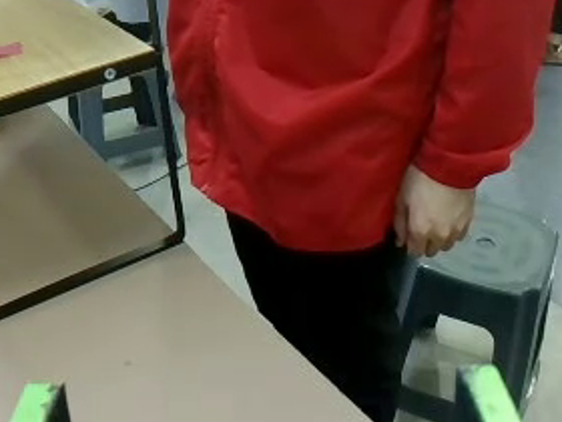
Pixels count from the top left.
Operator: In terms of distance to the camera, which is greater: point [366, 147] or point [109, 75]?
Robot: point [366, 147]
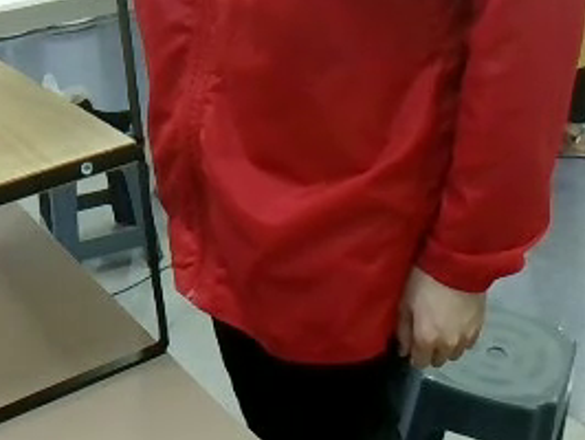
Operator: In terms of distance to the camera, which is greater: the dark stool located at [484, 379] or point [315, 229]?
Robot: dark stool located at [484, 379]
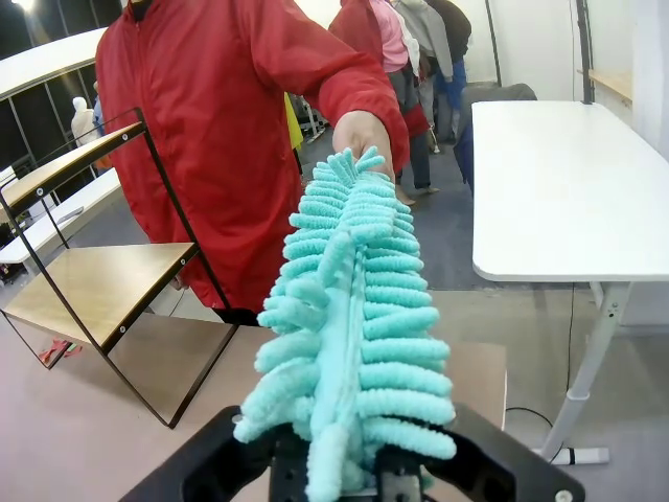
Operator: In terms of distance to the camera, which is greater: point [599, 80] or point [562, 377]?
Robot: point [599, 80]
